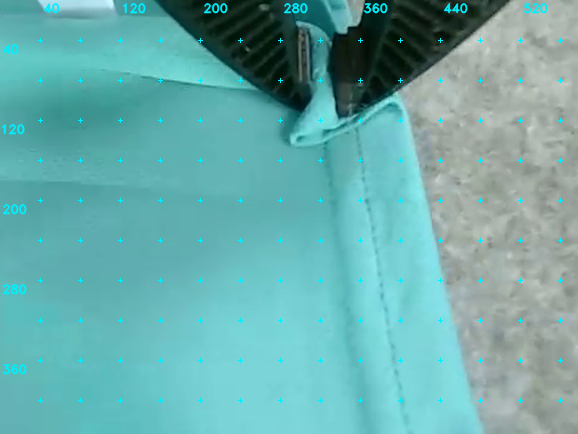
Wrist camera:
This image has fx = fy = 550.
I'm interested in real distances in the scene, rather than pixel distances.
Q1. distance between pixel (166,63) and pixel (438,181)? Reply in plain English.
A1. Taking depth into account, pixel (166,63) and pixel (438,181) are 6.5 cm apart.

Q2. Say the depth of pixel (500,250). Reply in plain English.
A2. The estimated depth of pixel (500,250) from the camera is 11.5 cm.

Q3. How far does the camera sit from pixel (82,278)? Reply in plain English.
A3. From where the picture was taken, pixel (82,278) is about 11.1 cm away.

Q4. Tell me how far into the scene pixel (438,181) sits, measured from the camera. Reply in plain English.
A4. In camera coordinates, pixel (438,181) has a depth of 12.0 cm.

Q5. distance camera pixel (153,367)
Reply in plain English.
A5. The distance between the lens and pixel (153,367) is 10.6 cm.

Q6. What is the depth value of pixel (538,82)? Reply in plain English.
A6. The depth of pixel (538,82) is 12.8 cm.

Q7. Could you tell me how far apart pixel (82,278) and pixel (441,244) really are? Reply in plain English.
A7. Straight-line distance, pixel (82,278) to pixel (441,244): 7.3 cm.

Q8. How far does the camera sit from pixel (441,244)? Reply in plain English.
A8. In this image, the depth of pixel (441,244) is roughly 11.5 cm.

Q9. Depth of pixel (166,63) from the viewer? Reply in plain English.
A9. Judging by eye, pixel (166,63) is 12.2 cm from the camera.

